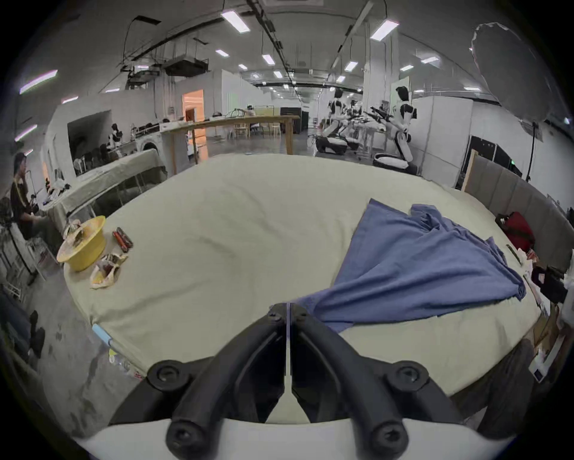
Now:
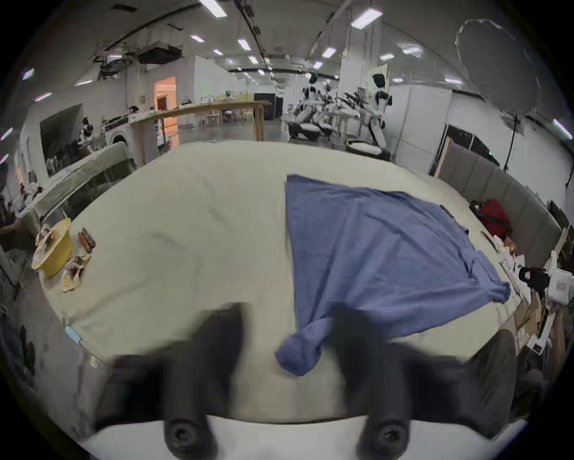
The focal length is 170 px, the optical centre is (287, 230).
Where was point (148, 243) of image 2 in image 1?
[194, 247]
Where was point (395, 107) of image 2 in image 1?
[419, 120]
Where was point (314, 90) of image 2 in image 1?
[340, 104]
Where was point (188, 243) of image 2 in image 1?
[238, 250]
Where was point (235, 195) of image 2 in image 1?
[280, 207]
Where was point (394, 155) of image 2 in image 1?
[421, 169]
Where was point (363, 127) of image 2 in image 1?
[389, 141]
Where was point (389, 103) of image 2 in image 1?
[414, 116]
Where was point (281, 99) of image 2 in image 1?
[306, 113]
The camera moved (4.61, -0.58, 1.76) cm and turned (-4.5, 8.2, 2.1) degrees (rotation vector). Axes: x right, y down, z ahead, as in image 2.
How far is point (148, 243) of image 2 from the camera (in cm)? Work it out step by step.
Match in image 1: (194, 247)
Lens distortion: too large to triangulate
Depth by eye ≈ 26.3 cm
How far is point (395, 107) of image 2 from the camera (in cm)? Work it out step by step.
Match in image 1: (419, 120)
Lens distortion: too large to triangulate
Depth by eye ≈ 249.0 cm
